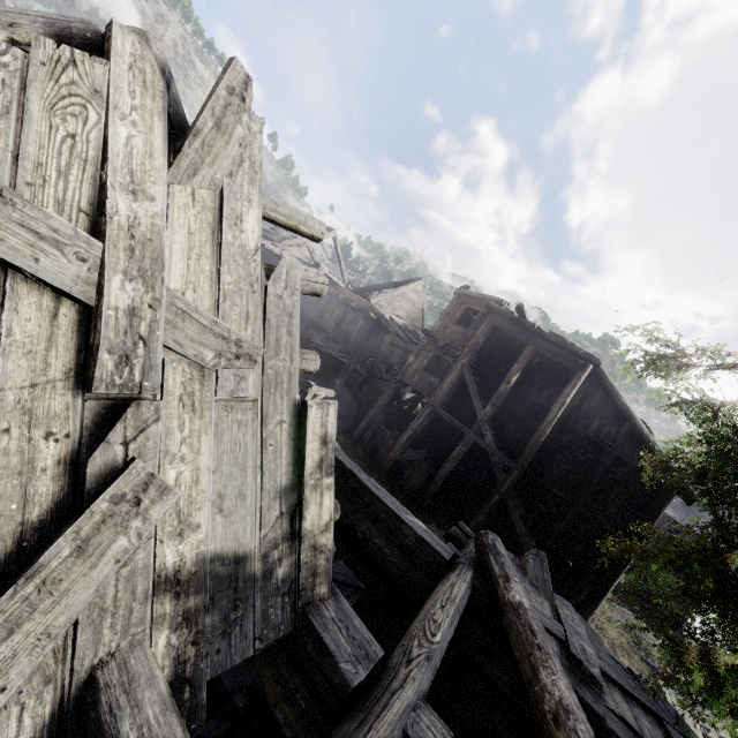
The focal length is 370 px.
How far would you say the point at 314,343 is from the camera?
20359 mm

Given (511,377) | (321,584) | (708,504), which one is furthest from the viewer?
(511,377)

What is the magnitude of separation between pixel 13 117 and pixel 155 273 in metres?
1.05

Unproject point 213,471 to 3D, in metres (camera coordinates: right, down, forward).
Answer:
(-1.17, 0.77, 2.77)

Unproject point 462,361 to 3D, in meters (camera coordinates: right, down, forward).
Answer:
(4.47, -0.36, 17.56)

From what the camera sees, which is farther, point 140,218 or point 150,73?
point 150,73

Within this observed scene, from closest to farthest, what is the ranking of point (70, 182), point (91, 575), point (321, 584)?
point (91, 575), point (70, 182), point (321, 584)

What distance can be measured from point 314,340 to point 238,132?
16765mm

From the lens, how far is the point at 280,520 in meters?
3.15

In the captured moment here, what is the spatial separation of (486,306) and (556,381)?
195 inches

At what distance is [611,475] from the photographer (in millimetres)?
16062

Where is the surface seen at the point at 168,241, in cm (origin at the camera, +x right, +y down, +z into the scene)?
(-145, -92, 267)

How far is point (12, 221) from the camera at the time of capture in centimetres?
198

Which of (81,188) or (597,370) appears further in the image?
(597,370)

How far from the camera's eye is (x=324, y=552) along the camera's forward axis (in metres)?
3.44

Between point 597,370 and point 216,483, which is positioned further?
point 597,370

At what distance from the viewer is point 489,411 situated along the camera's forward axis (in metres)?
16.6

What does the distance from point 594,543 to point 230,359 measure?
18.4m

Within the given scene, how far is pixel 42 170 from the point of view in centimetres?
214

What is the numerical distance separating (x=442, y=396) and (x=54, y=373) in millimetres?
16496

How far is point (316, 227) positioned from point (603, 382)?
1718cm

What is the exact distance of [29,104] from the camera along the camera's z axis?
6.96ft

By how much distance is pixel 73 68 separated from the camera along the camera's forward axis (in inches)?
90.2
